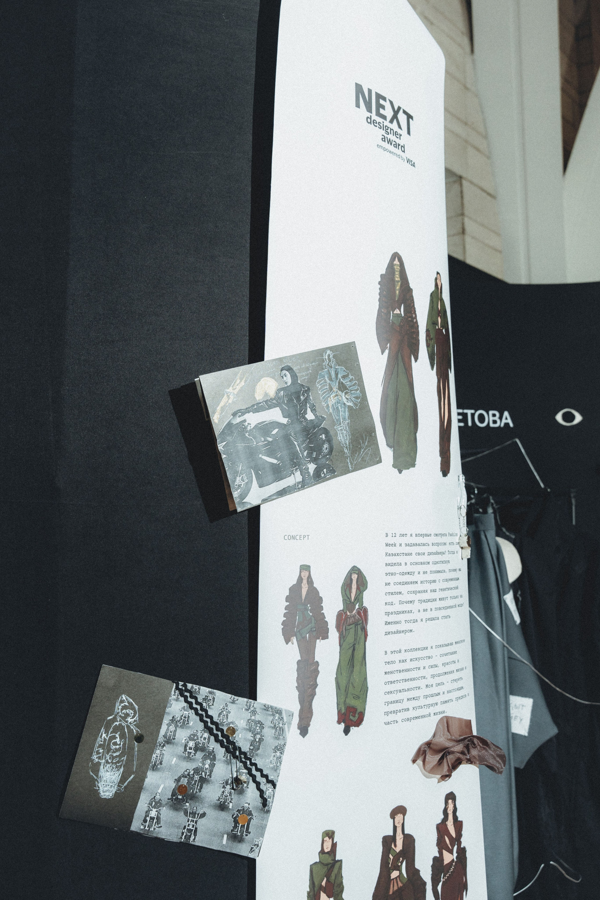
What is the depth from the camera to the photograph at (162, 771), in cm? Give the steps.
Opposite edges: (78, 747), (275, 791)
True span parallel to the image plane ≈ 29.3 cm
Span in the image = √((275 - 78)² + (791 - 747)²) = 202 px
Focal length ≈ 800 px
Depth = focal length × true span / span in the image = 800 × 29.3 / 202 = 116.0 cm
